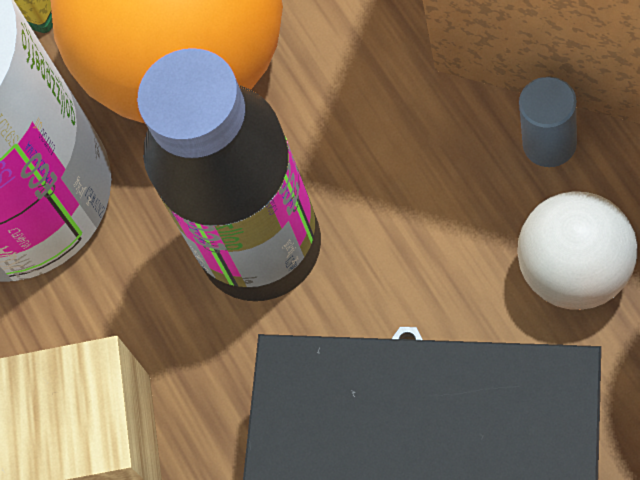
does the cylinder at (548, 121) sit further than 400 millimeters away from the lens
Answer:
yes
Quick check: how far is the cylinder at (548, 121) from the ball at (577, 250)? (Unit: millimeters)
Answer:
About 50 millimeters.
Camera distance of the ball at (577, 250)? (Unit: millimeters)
Answer:
544 millimeters from the camera.
How far from the bottle at (227, 176) is the spot at (160, 154)? (Unit: millimeters)
Answer:
Roughly 22 millimeters.
